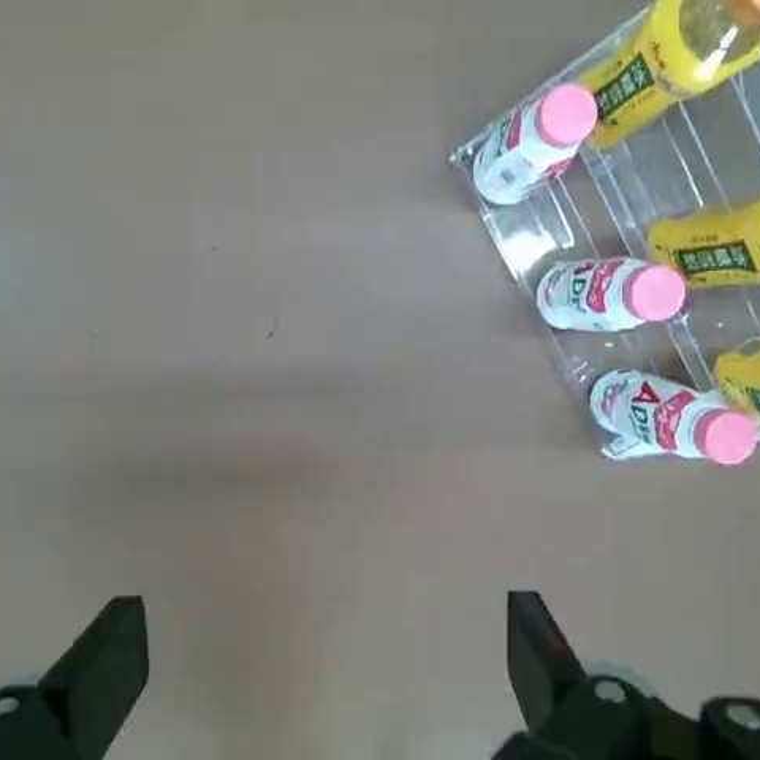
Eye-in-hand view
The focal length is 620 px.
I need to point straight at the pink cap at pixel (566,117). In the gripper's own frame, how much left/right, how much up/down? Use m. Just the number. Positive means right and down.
[+0.143, -0.204]

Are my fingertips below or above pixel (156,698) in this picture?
above

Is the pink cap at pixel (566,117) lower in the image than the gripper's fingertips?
no

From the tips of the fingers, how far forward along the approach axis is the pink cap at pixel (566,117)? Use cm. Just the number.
28.6

